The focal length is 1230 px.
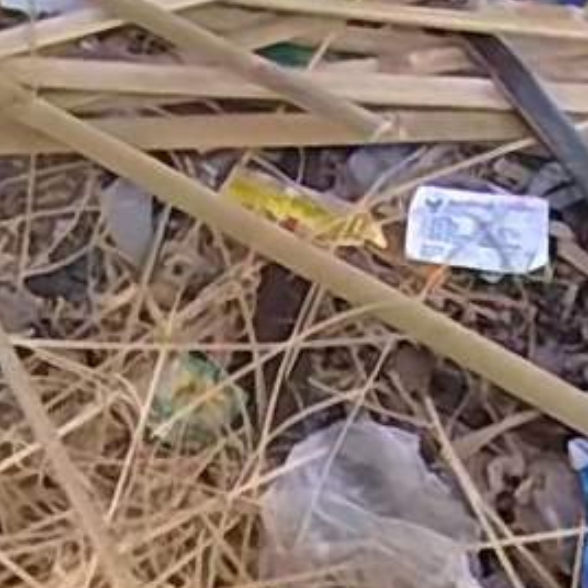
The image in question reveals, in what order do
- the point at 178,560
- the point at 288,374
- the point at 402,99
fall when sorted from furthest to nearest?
the point at 402,99 → the point at 288,374 → the point at 178,560

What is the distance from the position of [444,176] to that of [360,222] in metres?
0.077

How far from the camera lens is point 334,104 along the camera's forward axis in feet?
3.173

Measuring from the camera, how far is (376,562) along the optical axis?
0.716 meters

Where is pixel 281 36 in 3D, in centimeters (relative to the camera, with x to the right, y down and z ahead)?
(-1.1, -22.4, 105.6)

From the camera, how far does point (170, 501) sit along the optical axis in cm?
77.3

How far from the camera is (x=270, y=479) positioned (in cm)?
79.2

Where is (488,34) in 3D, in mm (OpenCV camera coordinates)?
(164, -220, 1019)

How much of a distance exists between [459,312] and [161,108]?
0.999 feet

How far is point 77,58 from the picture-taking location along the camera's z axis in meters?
1.032

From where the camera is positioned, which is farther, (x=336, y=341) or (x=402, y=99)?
(x=402, y=99)

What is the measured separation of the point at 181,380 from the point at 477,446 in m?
0.207

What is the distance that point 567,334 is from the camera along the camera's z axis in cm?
87.2

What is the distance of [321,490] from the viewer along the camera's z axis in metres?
0.785

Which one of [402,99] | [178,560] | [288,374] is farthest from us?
[402,99]

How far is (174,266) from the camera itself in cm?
93.6

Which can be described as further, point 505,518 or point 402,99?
point 402,99

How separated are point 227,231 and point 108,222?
0.109 meters

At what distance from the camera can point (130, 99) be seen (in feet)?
3.299

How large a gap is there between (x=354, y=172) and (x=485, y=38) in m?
0.171

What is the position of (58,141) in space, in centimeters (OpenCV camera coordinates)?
(-18.3, -11.9, 96.4)

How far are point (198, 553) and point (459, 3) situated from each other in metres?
0.571
